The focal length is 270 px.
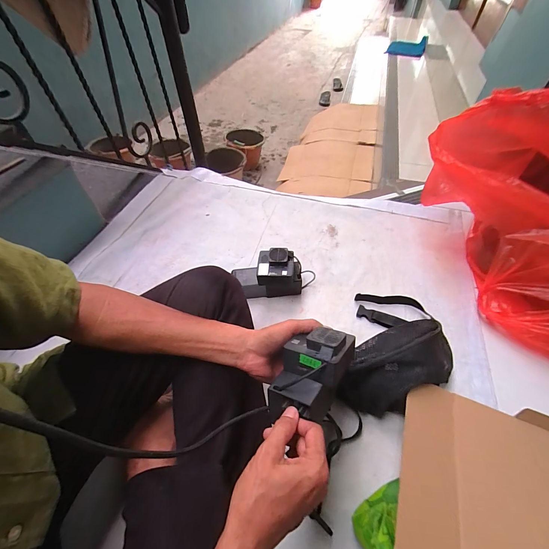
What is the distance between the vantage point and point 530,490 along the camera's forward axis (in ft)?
1.18

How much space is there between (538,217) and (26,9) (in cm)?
114.7

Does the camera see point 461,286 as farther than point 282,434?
Yes

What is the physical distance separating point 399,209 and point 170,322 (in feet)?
2.46

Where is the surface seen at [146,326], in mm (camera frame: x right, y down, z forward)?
(-164, 66, 345)

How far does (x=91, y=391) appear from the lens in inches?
15.25

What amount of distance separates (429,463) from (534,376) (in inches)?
12.96

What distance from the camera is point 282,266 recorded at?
0.57 metres

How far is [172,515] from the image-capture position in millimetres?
320

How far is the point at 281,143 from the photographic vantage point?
2346mm

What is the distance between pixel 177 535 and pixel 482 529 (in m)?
0.36

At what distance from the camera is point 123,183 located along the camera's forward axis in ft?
3.10

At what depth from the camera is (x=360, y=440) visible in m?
0.45

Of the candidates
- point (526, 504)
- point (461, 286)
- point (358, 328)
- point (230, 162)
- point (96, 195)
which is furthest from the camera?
point (230, 162)

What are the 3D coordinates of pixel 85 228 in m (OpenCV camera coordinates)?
(-0.498, -0.120, 0.709)

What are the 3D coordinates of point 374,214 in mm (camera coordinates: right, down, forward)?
(303, -182, 817)

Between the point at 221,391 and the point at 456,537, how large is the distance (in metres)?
0.33

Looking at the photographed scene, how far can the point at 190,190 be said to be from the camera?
0.88 meters

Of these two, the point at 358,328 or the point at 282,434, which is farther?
the point at 358,328

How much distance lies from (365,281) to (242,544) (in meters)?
0.54

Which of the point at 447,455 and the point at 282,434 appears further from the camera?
the point at 447,455

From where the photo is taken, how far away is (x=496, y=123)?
1.988 feet

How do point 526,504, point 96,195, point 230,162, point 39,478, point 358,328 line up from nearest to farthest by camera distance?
point 39,478 → point 526,504 → point 358,328 → point 96,195 → point 230,162
